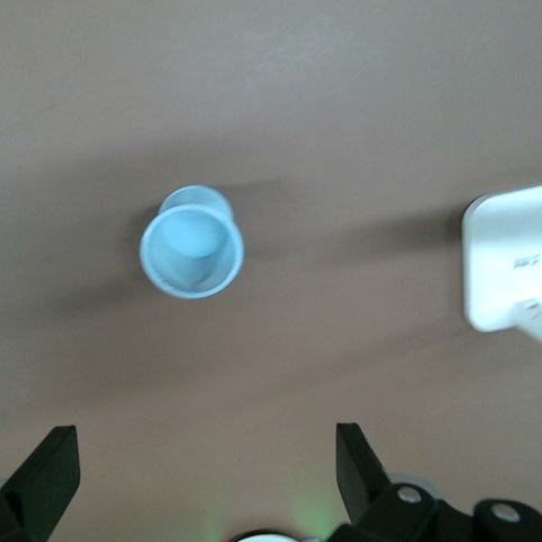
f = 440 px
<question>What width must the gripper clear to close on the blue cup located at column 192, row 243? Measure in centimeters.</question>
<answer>approximately 9.1 cm</answer>
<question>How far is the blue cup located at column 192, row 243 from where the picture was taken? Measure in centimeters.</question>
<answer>approximately 47.7 cm</answer>
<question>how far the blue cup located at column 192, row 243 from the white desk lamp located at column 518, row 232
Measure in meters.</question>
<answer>approximately 0.361 m</answer>
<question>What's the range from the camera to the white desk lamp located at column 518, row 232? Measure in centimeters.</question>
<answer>approximately 48.0 cm</answer>
